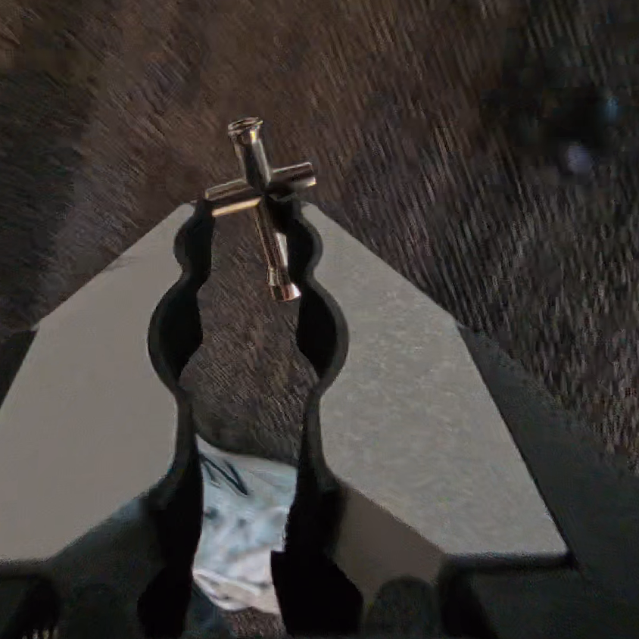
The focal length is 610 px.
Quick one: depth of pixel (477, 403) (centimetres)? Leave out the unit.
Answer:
8.6
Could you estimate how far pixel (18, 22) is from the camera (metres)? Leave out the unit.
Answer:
0.484
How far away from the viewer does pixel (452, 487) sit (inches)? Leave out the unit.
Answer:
3.0
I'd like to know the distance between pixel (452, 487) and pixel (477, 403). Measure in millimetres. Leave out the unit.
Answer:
15
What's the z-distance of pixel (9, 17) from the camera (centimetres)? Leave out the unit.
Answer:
48.4
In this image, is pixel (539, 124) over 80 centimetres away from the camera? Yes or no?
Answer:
No
